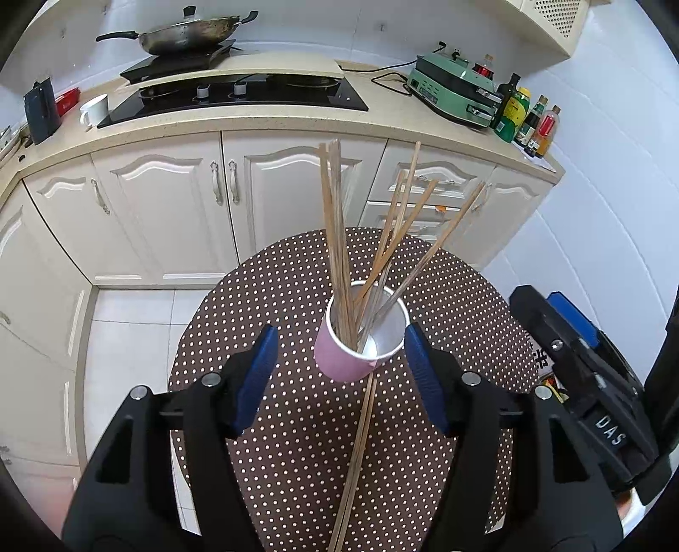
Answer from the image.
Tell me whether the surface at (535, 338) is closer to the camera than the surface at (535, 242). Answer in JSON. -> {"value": true}
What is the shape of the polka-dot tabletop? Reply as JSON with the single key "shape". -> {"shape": "round"}
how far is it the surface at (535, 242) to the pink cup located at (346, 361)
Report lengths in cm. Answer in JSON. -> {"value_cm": 113.5}
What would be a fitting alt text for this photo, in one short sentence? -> A gripper reaches over a polka-dot table towards a cup of thin wooden sticks in a kitchen.
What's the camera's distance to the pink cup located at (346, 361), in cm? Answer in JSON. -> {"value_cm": 22.9}
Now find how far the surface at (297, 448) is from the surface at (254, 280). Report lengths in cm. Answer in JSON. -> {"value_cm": 22.8}
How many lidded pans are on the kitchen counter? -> Just one
